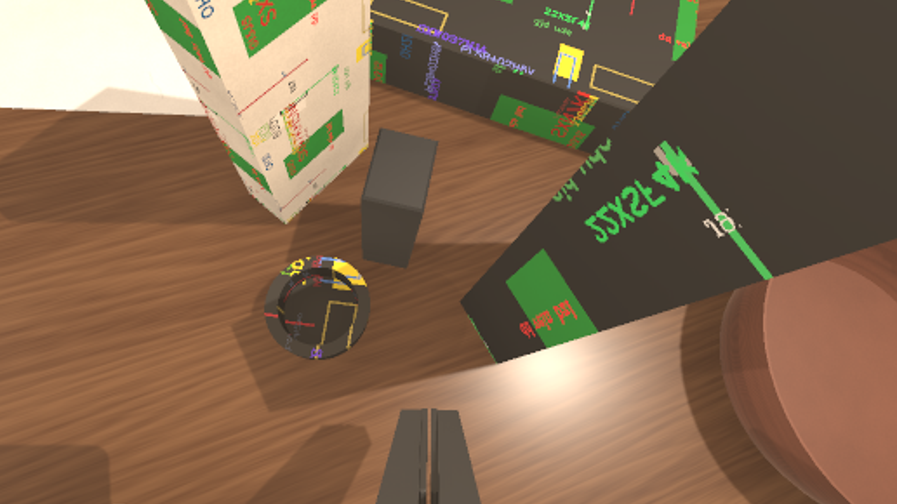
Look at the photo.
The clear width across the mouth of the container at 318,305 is 28 millimetres.
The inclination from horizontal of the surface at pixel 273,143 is 90°.
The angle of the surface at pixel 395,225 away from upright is 0°.
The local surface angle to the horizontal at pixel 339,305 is 0°.
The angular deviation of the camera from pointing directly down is 21°.
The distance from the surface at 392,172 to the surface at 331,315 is 67 millimetres.
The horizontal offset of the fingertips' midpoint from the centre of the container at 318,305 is 51 millimetres.
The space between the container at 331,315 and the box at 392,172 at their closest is 8 millimetres.
